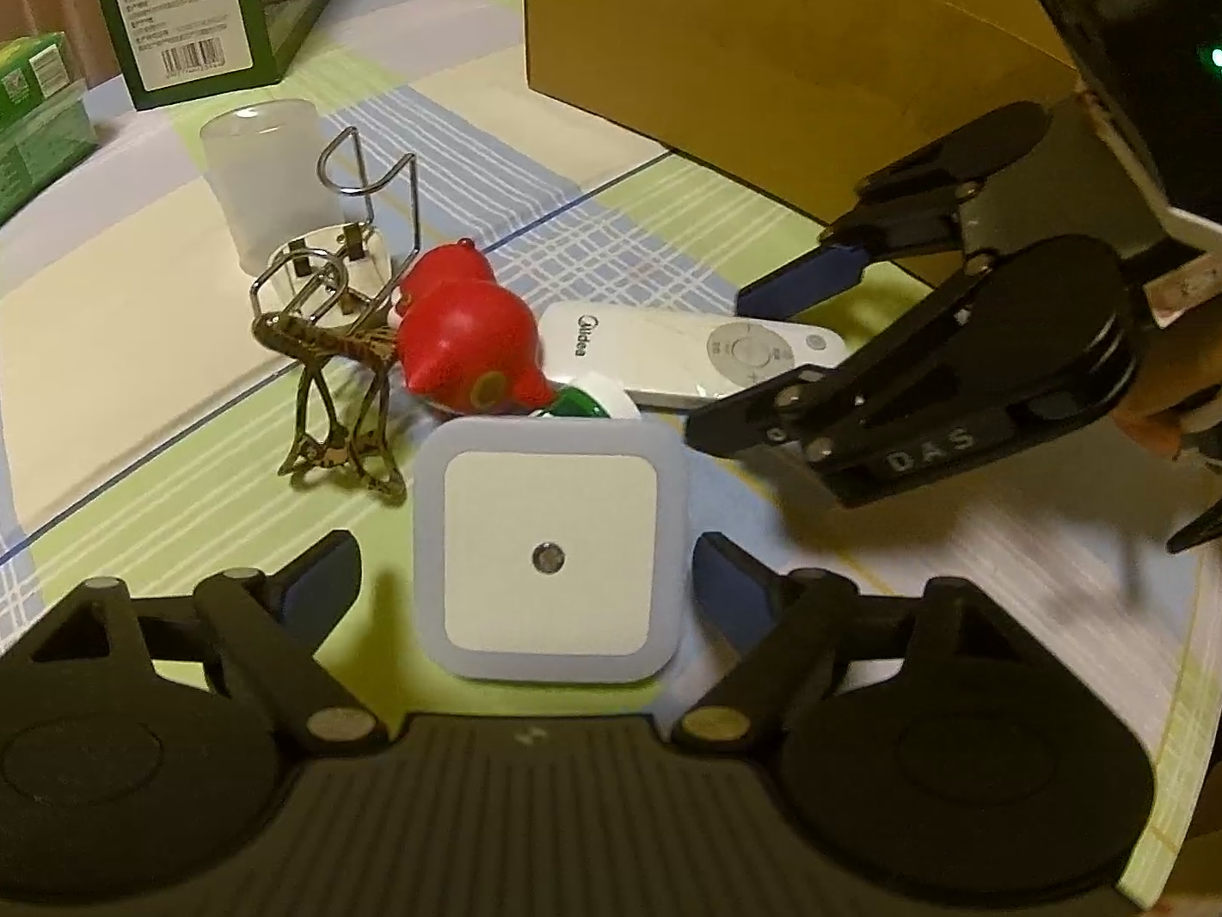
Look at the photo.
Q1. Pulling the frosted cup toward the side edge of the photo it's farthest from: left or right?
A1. right

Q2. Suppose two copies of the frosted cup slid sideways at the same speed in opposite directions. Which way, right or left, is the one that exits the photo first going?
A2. left

